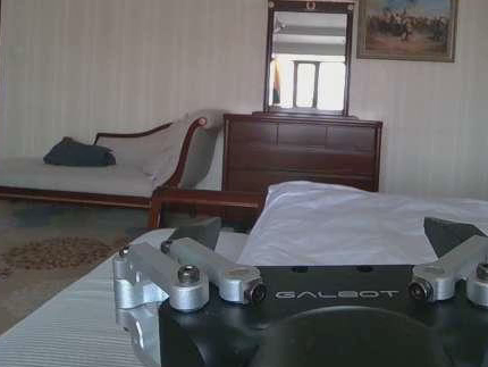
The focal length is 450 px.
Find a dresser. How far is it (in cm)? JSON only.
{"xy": [270, 149], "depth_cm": 329.8}
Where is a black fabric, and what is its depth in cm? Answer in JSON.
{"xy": [68, 152], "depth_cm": 349.7}
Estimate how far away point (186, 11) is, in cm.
378.8
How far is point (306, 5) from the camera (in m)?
3.666
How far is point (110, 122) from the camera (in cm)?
384.9
